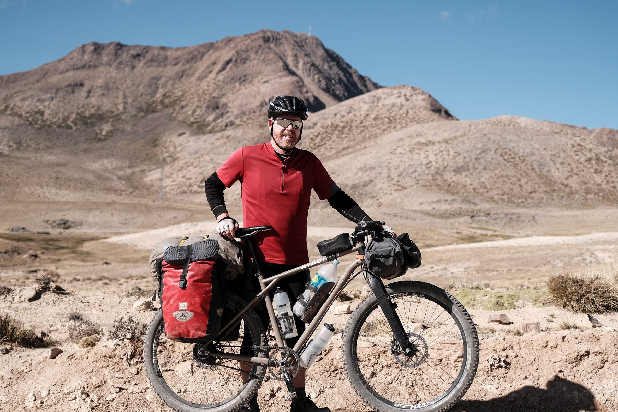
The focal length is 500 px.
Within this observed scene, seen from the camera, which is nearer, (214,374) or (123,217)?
(214,374)

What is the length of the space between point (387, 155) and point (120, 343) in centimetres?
7123

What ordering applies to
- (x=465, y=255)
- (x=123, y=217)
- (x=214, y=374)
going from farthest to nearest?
(x=123, y=217)
(x=465, y=255)
(x=214, y=374)

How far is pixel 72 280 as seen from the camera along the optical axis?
13.7m

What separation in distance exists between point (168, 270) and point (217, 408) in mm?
1144

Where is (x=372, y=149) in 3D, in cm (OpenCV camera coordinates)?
(1002, -879, 7900)

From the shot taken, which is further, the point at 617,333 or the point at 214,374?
the point at 617,333

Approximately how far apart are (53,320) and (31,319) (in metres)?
0.28

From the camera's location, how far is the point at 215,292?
3.52 m

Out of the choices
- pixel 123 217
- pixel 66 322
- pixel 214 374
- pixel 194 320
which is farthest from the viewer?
pixel 123 217

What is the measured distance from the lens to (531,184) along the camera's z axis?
64.4 metres

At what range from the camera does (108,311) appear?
788cm

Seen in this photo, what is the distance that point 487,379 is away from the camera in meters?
5.15

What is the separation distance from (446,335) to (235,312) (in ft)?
7.79

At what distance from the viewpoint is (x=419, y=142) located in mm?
77268

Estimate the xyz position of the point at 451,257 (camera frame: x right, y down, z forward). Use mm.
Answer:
(5536, 2013, 19557)

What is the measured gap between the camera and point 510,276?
14206 mm

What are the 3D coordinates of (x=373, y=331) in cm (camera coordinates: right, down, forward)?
(67, 129, 515)

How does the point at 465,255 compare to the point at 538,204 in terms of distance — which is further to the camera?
the point at 538,204

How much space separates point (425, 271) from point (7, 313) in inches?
522

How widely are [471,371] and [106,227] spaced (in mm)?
47856

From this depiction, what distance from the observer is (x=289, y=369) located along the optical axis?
366 centimetres

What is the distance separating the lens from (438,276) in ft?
51.8
